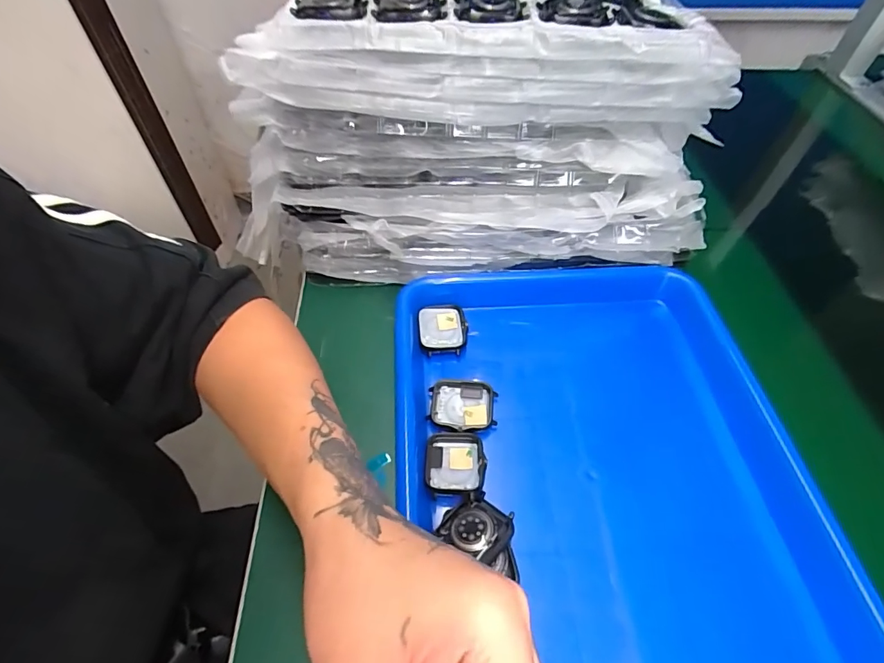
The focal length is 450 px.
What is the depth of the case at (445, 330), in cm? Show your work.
Endpoints: (418, 330), (467, 330)
Actual span ≈ 3.9 cm
Apparent span = 467 − 418 = 49 px
Depth = focal length × actual span ÷ apparent span = 450 × 3.9 ÷ 49 = 35.8 cm
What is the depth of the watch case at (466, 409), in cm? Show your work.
Endpoints: (430, 405), (493, 405)
Actual span ≈ 4.5 cm
Apparent span = 493 − 430 = 63 px
Depth = focal length × actual span ÷ apparent span = 450 × 4.5 ÷ 63 = 32.1 cm
